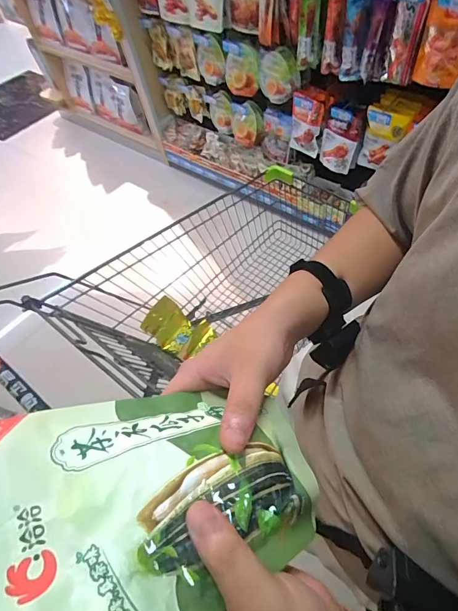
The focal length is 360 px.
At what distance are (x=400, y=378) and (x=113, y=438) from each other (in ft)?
0.75

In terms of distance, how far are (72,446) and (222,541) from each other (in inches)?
4.03

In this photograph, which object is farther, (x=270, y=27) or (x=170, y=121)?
(x=170, y=121)

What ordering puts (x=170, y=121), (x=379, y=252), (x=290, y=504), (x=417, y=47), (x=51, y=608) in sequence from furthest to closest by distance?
(x=170, y=121)
(x=417, y=47)
(x=379, y=252)
(x=290, y=504)
(x=51, y=608)

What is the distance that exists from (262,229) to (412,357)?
109.0 centimetres

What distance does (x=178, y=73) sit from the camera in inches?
81.98

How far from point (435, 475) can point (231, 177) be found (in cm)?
219.9

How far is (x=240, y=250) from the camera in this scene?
4.251 feet

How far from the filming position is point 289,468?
25.4 centimetres

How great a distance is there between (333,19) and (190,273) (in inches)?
43.57

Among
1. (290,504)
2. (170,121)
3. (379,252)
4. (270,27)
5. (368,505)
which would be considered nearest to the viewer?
(290,504)

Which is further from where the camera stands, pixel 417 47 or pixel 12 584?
pixel 417 47

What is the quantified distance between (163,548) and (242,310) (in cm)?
119.5

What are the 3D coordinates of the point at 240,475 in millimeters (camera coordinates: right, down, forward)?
(10, 110, 235)

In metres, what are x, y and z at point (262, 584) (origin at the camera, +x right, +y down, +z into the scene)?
(0.020, 0.150, 0.193)

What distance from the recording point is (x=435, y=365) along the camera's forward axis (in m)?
0.26

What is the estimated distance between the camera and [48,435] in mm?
228

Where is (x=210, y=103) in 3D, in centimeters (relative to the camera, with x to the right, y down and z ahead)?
(-8.1, -114.4, 209.0)

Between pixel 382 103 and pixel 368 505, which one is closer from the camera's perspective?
pixel 368 505

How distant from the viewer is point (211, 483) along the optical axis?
22.5 centimetres

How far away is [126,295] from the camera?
1.06m

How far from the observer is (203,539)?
0.20 m

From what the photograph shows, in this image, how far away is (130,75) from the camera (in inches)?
95.33
